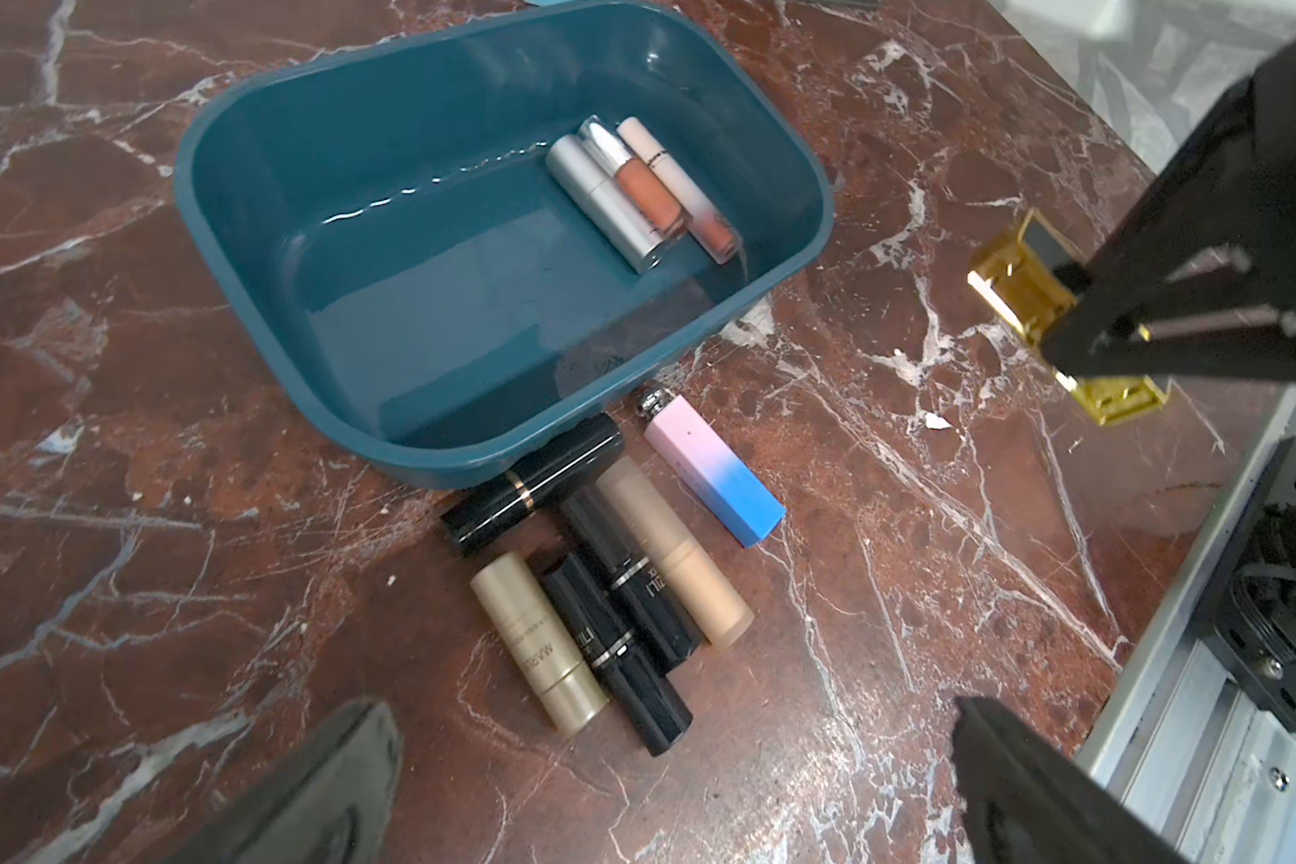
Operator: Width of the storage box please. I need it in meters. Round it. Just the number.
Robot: 0.17
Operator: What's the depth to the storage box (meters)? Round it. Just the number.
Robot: 0.26
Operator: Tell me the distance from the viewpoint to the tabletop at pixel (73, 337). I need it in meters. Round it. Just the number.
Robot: 0.22
